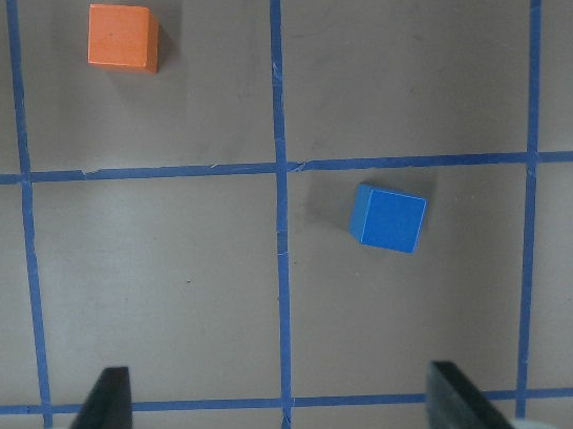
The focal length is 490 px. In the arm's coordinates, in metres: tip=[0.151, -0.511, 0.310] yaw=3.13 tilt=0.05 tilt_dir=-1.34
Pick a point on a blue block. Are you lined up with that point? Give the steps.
Blue block: at (387, 217)
Spot straight below the gripper: (257, 239)
Error right in the picture ≈ 0.112 m
Error up in the picture ≈ 0.023 m
Picture right, in the arm's axes = (cos(yaw), sin(yaw)) = (cos(3.13), sin(3.13)) = (-1.000, 0.012)
Picture up, in the arm's axes = (-sin(yaw), cos(yaw)) = (-0.012, -1.000)
Move = error right × picture right + error up × picture up = 0.112 × (-1.000, 0.012) + 0.023 × (-0.012, -1.000) = (-0.112, -0.022) m
New position = tip + move = (0.151, -0.511) + (-0.112, -0.022) = (0.039, -0.533) m
Distance to move = √((-0.112)² + (-0.022)²) = 0.114 m
Lined up (within 0.02 m)? 0.114 ≥ 0.02, so no
